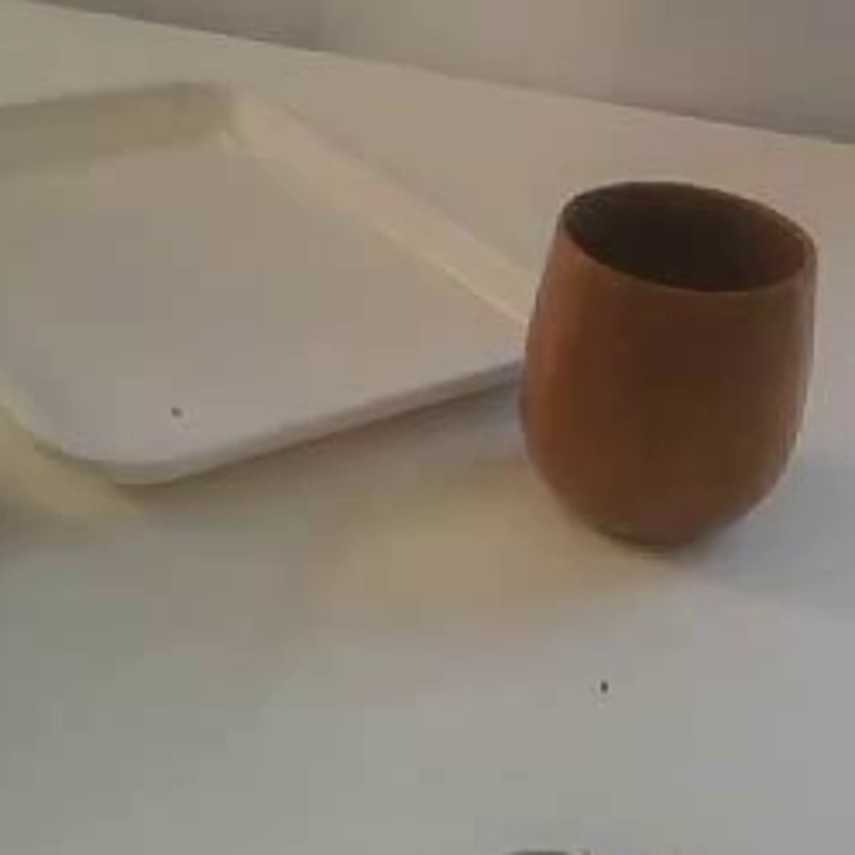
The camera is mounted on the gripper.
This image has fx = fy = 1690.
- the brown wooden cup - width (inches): 2.7
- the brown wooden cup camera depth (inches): 15.6
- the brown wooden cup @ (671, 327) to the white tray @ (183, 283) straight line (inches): 8.0
